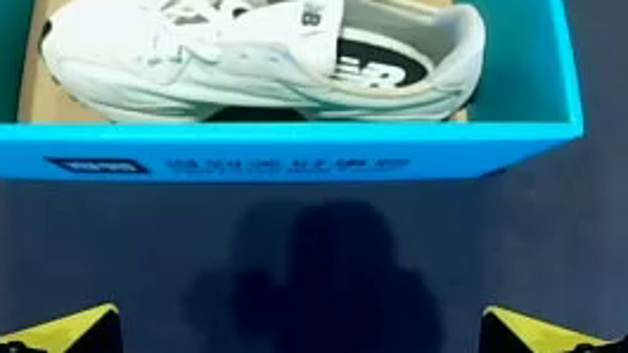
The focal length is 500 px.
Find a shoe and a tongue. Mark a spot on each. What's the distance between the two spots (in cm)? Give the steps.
Shoe: at (157, 48), depth: about 28.0 cm
Tongue: at (304, 24), depth: about 26.5 cm
Difference across the image: about 8.6 cm
Depth difference = 28.0 - 26.5 = 1.5 cm
Total distance = sqrt(difference across the image^2 + depth difference^2) = sqrt(8.6^2 + 1.5^2) = 8.7 cm
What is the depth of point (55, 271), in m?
0.328
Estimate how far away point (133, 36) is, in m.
0.285
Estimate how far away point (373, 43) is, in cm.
32.9
